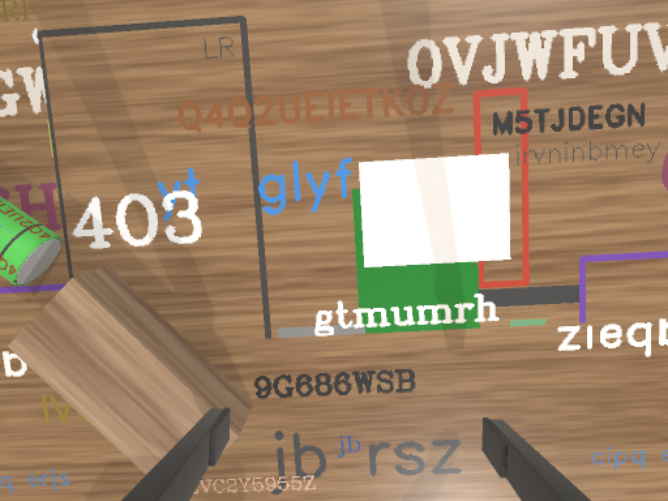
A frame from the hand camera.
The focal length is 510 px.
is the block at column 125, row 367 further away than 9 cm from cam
Yes

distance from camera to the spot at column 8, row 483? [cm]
20 cm

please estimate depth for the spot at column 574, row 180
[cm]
18 cm

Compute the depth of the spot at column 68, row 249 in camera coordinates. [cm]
18 cm

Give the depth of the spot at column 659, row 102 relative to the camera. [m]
0.17 m

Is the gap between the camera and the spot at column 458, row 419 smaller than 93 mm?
No

